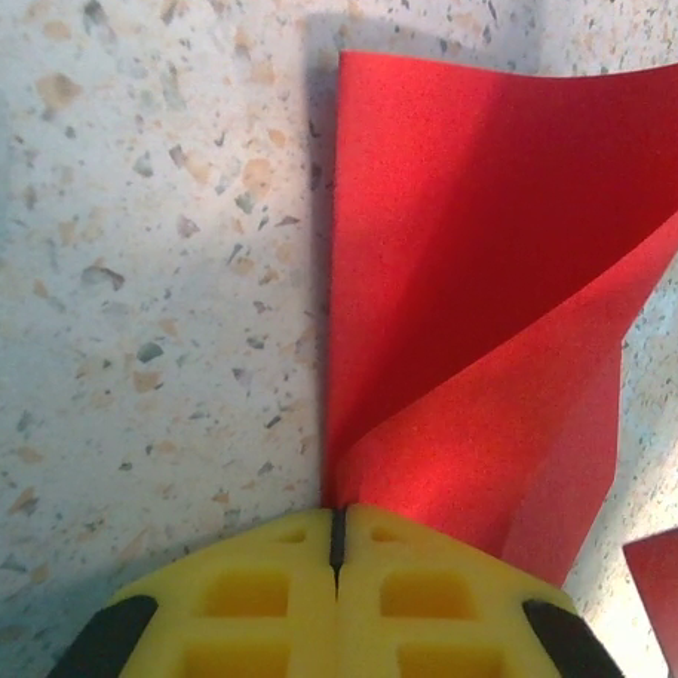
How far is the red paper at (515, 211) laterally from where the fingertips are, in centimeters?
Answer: 2.9 cm right
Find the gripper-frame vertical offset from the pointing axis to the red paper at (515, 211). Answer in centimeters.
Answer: 4.6 cm up
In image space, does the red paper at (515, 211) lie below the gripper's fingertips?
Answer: no
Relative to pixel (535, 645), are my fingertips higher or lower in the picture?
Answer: higher
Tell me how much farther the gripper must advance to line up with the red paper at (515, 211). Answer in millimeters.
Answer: 26 mm
